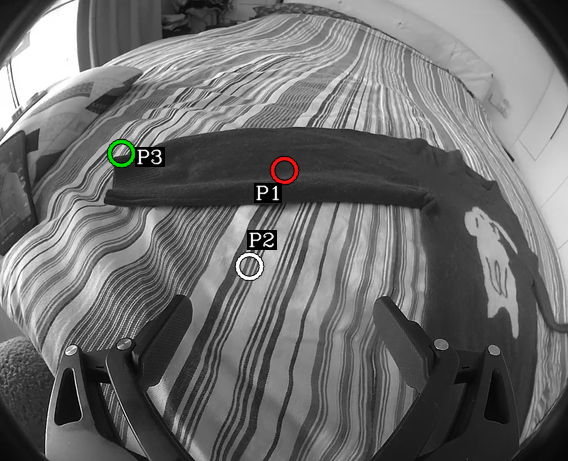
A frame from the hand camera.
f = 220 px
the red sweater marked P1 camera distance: 19.0 cm
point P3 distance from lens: 17.8 cm
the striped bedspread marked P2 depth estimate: 14.5 cm
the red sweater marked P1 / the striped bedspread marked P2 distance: 9.4 cm
